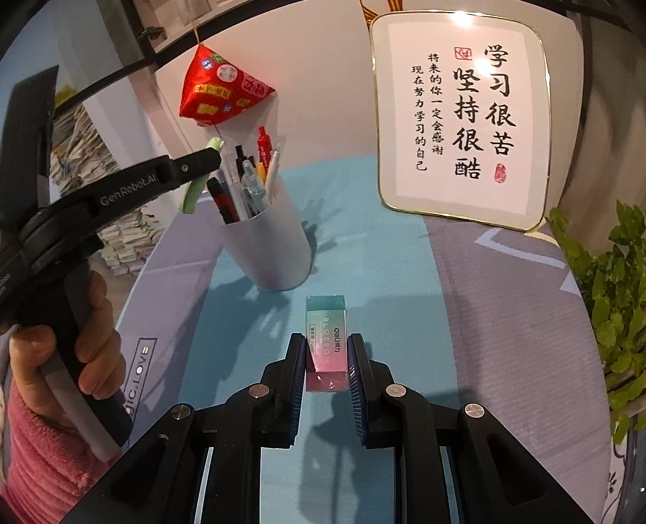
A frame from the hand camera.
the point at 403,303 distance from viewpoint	21.5 cm.
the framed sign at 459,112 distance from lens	20.5 cm.
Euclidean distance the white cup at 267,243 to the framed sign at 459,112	22.9 cm.
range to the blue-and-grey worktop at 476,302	19.4 cm.
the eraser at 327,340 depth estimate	11.8 cm.
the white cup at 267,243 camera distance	21.1 cm.
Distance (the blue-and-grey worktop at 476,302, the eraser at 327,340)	15.0 cm.
